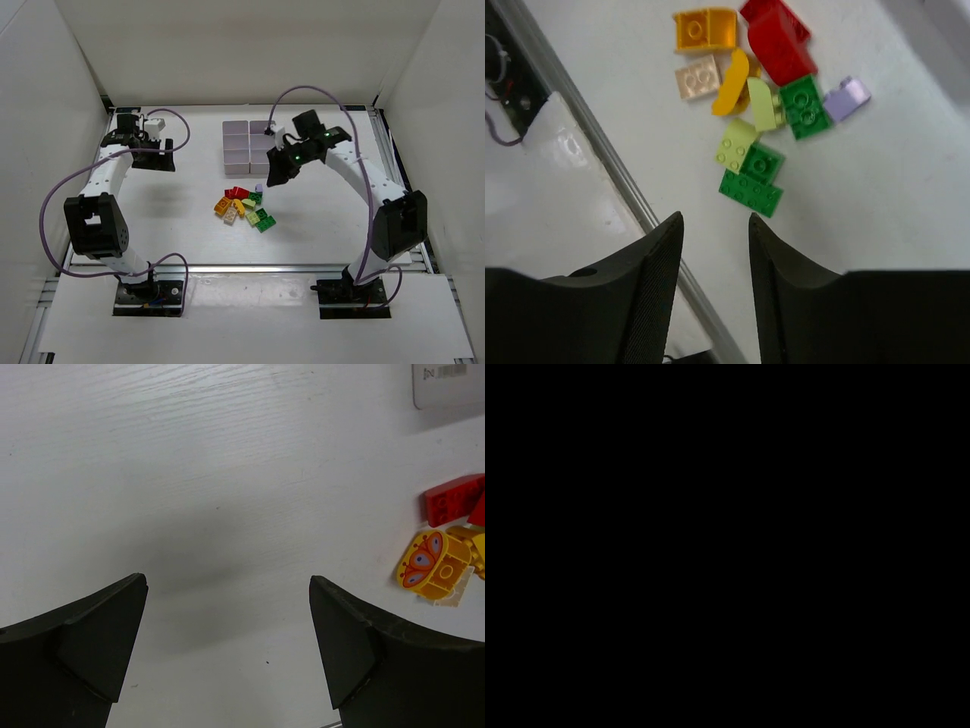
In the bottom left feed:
[request] What's the straight-line gap from fingertip to the red brick at (454, 500)?
[reply] roughly 9.7 in
